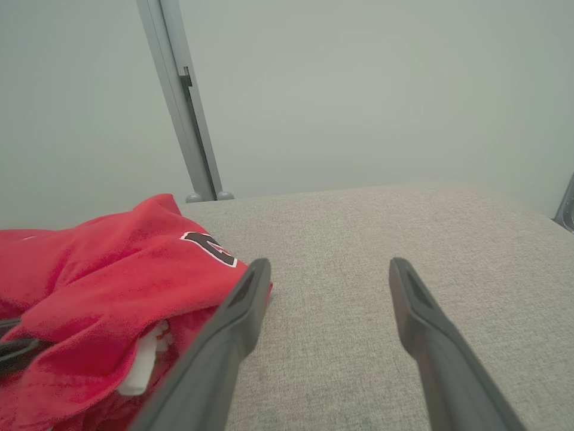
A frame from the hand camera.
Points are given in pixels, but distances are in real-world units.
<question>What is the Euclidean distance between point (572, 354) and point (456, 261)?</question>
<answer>Approximately 10.3 cm.</answer>
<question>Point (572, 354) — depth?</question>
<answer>Estimated at 15.4 cm.</answer>
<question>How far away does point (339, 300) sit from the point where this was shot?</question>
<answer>About 21.3 cm from the camera.</answer>
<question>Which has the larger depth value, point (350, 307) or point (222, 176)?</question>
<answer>Point (222, 176) lies farther out.</answer>
